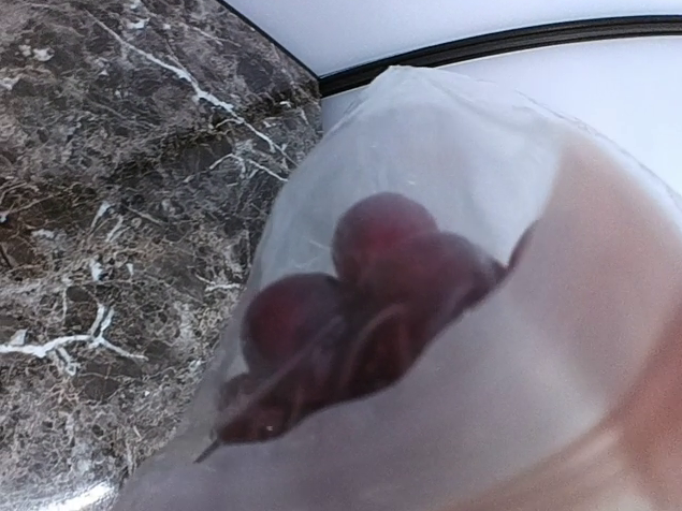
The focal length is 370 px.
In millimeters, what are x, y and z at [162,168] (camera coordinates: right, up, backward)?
(-151, 75, -283)

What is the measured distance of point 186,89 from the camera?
312 mm

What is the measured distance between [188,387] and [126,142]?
20.7 cm

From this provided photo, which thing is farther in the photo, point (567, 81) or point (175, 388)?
point (567, 81)

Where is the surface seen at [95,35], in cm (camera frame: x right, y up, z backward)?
(-19.7, 17.7, -21.3)

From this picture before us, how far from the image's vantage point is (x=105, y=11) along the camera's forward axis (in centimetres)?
21.9

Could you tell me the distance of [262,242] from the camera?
400 mm

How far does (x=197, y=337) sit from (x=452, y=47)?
591mm

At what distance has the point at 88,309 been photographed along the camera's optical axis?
0.21m

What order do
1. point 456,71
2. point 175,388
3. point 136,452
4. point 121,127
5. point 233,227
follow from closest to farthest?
point 136,452 → point 121,127 → point 175,388 → point 233,227 → point 456,71

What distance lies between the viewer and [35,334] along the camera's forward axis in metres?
0.17

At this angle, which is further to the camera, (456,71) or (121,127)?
(456,71)

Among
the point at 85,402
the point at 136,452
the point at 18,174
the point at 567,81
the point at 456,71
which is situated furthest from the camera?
the point at 456,71

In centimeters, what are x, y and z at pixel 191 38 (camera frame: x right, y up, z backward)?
(-15.5, 22.8, -31.8)

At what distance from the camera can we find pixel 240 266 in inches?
14.37

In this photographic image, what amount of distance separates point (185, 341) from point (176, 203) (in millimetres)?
119

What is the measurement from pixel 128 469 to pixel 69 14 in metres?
0.35

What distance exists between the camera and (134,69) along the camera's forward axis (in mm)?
254

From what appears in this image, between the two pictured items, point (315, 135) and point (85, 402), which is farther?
point (315, 135)

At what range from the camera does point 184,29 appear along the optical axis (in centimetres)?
30.8

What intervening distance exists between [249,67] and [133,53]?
18.3 centimetres

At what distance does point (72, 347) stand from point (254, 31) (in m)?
0.43

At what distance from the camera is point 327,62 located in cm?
58.5
